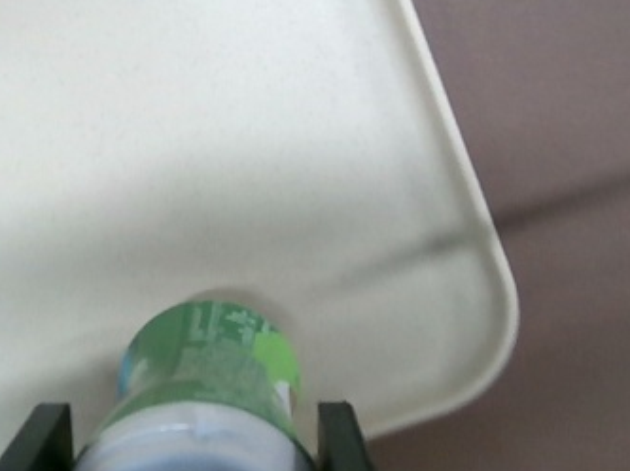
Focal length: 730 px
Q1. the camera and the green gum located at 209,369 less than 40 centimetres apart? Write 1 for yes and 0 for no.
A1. 1

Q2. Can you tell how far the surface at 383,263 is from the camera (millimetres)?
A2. 236 millimetres or so.

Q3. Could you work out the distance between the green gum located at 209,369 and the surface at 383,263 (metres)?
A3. Around 0.091 metres.

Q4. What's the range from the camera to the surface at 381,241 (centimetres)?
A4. 23.5 centimetres from the camera.

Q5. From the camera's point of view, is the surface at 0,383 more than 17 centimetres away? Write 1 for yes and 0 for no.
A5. 1

